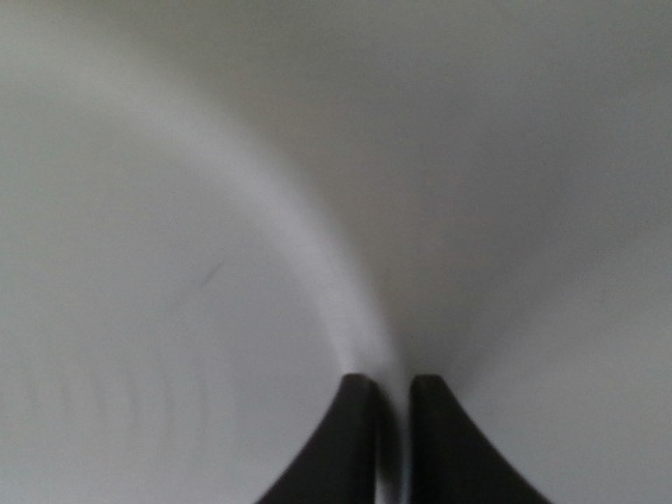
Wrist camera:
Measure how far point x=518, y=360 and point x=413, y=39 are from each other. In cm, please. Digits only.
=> 6.8
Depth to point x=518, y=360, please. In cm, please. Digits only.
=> 13.3
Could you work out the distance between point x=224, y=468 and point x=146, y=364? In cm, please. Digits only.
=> 2.9
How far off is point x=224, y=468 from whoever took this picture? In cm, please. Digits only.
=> 14.2
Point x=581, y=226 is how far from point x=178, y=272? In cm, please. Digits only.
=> 8.1
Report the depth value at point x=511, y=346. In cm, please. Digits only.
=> 13.2
